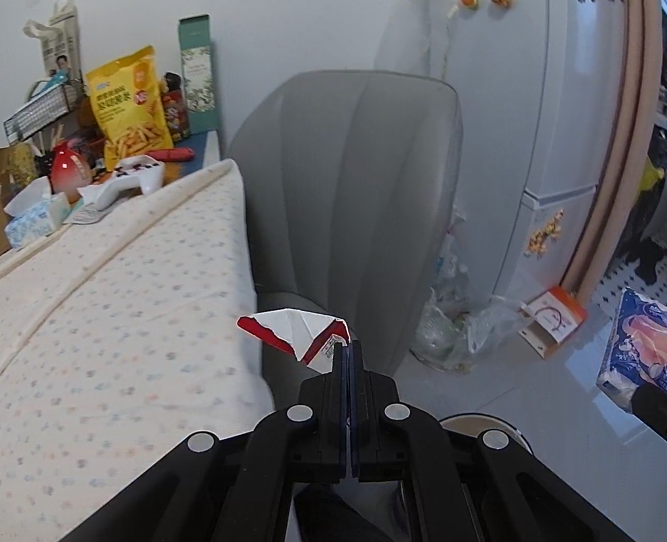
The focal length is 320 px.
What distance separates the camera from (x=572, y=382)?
0.873 m

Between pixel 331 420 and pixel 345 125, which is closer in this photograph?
pixel 331 420

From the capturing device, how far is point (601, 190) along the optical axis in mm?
806

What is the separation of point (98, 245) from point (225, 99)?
68.7cm

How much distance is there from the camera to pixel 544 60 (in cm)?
51.1

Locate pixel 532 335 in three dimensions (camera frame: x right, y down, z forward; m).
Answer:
(0.765, 0.251, 1.028)

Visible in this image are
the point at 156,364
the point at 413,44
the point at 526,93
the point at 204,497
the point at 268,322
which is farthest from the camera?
the point at 413,44

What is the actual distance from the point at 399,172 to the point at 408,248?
0.112 meters

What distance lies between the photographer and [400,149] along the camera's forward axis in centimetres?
40.8

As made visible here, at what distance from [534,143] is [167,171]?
87.6cm

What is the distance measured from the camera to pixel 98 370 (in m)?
0.213

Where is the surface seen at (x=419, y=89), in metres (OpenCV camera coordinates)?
(0.121, -0.260, 0.389)

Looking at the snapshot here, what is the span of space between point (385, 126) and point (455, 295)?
0.805 metres

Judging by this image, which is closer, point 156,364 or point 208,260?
point 156,364

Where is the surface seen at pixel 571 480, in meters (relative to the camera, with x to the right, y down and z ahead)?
(0.732, 0.655, 0.604)

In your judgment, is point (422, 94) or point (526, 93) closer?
point (422, 94)

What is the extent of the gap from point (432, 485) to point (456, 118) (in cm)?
41.2

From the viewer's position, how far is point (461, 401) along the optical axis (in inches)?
35.39

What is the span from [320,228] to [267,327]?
45.2 cm

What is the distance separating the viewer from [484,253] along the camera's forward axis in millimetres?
987

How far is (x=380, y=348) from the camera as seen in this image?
481 mm

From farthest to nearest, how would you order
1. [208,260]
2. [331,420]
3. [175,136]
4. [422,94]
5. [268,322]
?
[175,136] → [422,94] → [208,260] → [268,322] → [331,420]

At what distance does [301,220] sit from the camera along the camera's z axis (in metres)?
0.609
